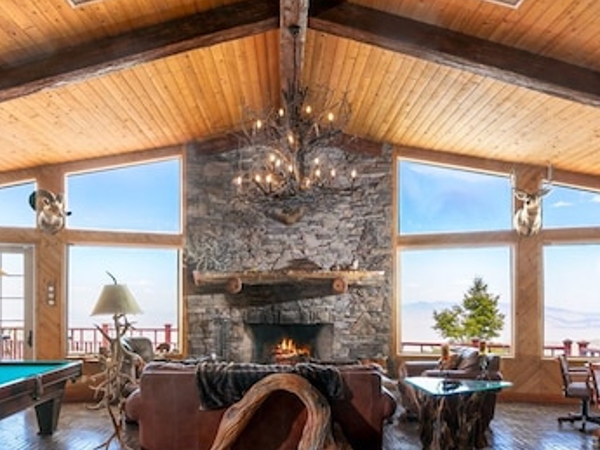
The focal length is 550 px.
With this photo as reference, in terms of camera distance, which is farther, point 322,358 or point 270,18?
point 322,358

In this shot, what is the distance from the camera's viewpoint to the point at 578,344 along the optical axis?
8174 millimetres

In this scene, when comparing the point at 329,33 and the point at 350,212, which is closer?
the point at 329,33

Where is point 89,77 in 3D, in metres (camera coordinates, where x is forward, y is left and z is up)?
(5.24, 1.98, 1.38)

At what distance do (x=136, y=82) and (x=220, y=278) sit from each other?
131 inches

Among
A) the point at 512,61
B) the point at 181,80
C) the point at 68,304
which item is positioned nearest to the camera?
the point at 512,61

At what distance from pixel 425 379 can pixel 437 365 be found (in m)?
1.31

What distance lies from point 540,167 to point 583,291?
6.42ft

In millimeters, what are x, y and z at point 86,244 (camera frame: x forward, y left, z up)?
(8458, 3286, -300)

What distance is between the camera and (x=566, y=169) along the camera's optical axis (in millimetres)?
8189

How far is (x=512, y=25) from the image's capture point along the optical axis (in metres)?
4.65

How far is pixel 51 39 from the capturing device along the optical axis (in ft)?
15.9

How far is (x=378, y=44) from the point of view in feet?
17.2

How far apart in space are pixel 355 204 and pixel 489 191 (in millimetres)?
2084

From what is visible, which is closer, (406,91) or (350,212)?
(406,91)

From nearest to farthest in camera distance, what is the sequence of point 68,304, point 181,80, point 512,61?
point 512,61 < point 181,80 < point 68,304

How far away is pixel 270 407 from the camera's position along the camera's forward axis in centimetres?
503

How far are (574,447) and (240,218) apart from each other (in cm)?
561

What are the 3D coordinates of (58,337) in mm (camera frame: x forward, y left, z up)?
(8122, 3590, -1684)

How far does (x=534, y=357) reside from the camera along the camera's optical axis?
8168 mm

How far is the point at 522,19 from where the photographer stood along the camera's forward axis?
4.52 meters

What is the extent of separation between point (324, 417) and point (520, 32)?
3.68 m

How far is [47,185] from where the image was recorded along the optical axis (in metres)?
8.34
